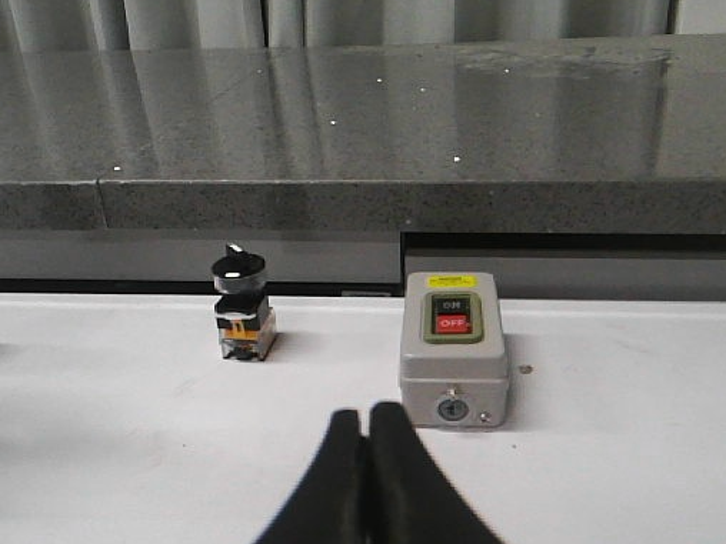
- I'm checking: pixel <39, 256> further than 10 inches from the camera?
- yes
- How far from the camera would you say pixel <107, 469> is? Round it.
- It's 15 inches away.
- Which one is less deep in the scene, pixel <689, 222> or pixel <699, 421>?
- Looks like pixel <699, 421>.
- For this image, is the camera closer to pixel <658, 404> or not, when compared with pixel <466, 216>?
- yes
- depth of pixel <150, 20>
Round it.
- Close to 43 inches.
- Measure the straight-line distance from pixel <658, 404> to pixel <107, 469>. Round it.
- About 12 inches apart.
